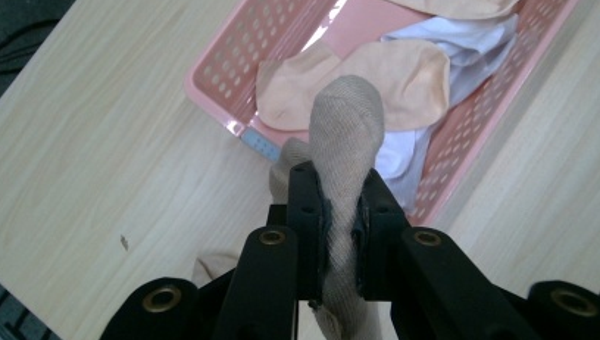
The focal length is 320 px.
Check: the beige sock located at <344, 134> nearer than 200 mm to camera? Answer: yes
Depth to the spot at pixel <386, 71>, please. Answer: 281 mm
depth of the spot at pixel <18, 16> Answer: 1157 mm
Which one is closer up, the spot at pixel <119, 159> or the spot at pixel <255, 24>? Answer: the spot at pixel <255, 24>
